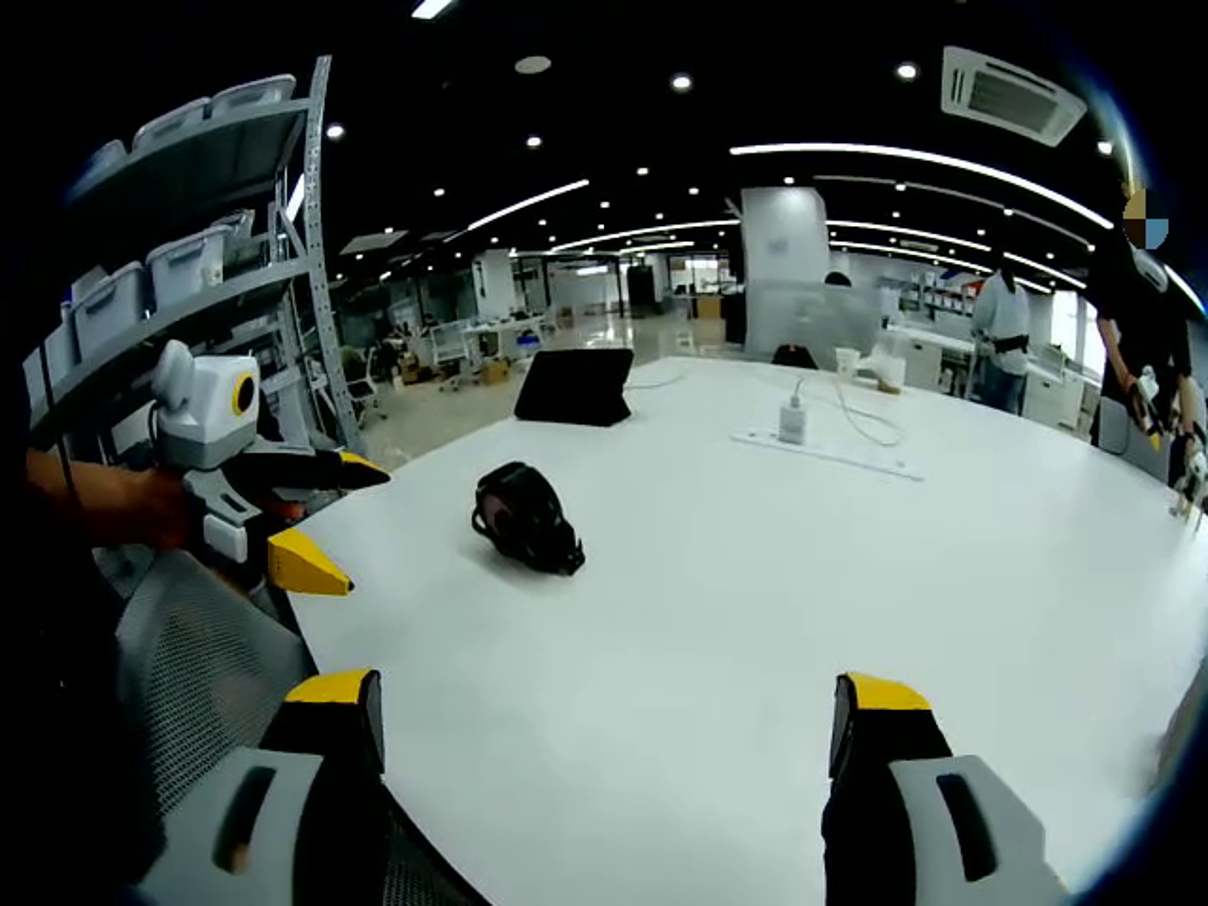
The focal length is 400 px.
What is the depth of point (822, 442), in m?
0.54
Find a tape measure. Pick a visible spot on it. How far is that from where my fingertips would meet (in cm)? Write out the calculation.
Where the fingertips would meet: at (620, 665), depth: about 12.5 cm
Tape measure: at (525, 514), depth: about 32.5 cm
Forward = object depth - fingertip depth = 32.5 - 12.5 = 20.0 cm
Right of the fingertips: about -7.3 cm
Down from the fingertips: about -3.6 cm
Straight-line distance = sqrt(forward^2 + right^2 + down^2) = sqrt(20.0^2 + (-7.3)^2 + (-3.6)^2) = 21.6 cm
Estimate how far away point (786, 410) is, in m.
0.53
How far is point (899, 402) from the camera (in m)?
0.70
